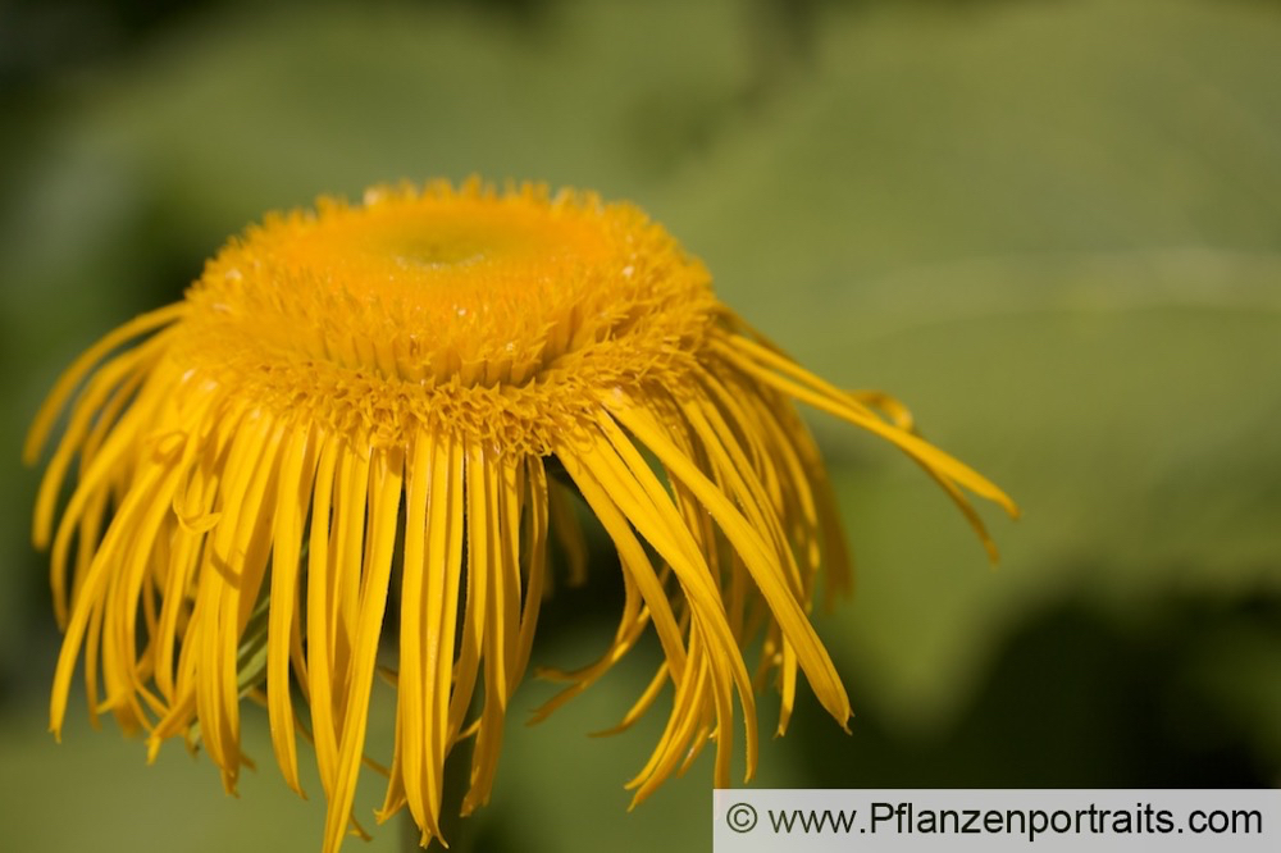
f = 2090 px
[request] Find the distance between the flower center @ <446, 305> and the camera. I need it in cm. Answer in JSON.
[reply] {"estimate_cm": 13.7}
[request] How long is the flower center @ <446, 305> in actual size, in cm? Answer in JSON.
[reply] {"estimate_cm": 3.5}
